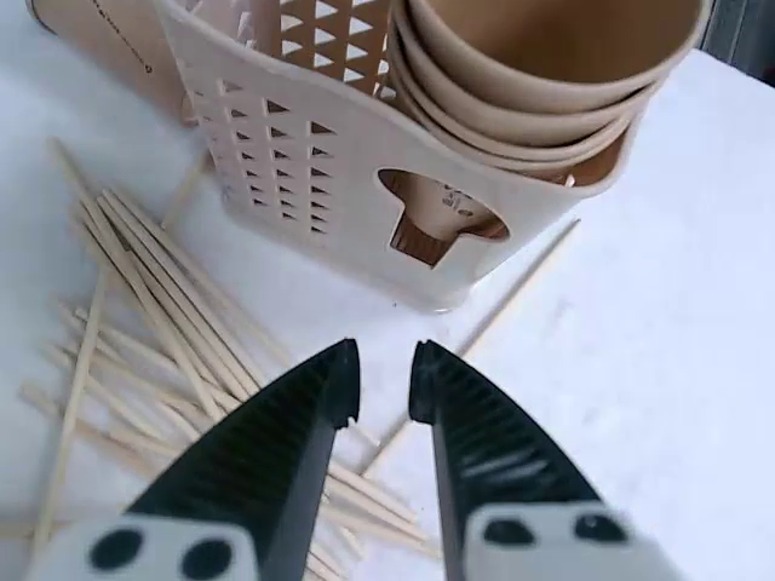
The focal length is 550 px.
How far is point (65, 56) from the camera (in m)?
0.319
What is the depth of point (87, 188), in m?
0.297
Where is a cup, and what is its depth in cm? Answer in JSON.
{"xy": [526, 55], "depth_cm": 17.4}
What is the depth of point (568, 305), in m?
0.311
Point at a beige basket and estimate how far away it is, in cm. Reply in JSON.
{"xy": [303, 138], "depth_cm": 18.2}
